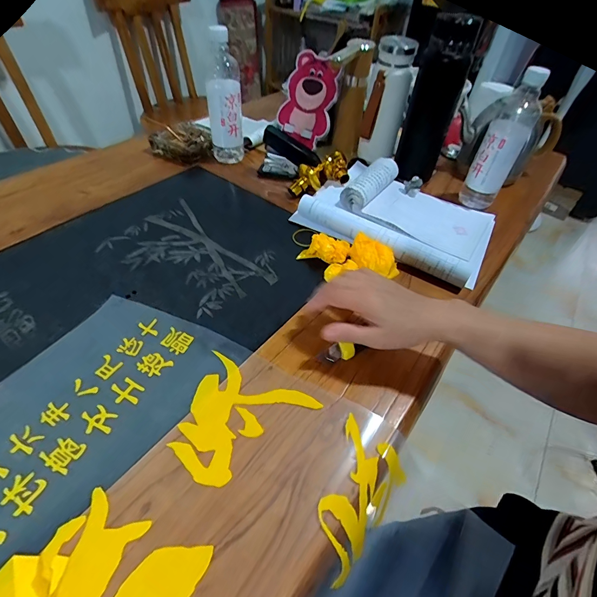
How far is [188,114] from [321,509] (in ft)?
6.14

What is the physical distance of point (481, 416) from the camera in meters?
1.10

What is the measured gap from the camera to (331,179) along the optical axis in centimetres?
68.5

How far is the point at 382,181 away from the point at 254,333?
0.37 m

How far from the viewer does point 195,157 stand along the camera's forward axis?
0.72 m

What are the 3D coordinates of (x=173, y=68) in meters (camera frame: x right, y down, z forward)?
(-0.570, -1.052, 1.575)

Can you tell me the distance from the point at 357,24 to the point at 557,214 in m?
1.45

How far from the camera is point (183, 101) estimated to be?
1663 millimetres

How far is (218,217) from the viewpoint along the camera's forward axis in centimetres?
60.2

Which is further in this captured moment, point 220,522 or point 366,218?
point 366,218

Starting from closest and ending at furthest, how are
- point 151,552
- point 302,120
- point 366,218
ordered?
point 151,552
point 366,218
point 302,120

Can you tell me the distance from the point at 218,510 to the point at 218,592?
2.19 inches

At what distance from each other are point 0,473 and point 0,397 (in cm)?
8.6

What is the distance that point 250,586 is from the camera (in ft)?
0.88

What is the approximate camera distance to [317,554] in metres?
0.29

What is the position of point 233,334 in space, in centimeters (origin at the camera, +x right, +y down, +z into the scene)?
(-8.1, 4.5, 43.0)

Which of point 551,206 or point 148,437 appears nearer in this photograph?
point 148,437

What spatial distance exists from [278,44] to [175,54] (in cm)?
75.4

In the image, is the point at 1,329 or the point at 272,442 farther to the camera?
the point at 1,329

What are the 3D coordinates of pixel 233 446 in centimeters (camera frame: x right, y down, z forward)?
(-6.4, 14.6, 33.9)

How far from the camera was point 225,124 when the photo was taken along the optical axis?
676 mm

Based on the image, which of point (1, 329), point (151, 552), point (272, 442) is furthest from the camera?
point (1, 329)

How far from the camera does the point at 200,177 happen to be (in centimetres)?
69.0
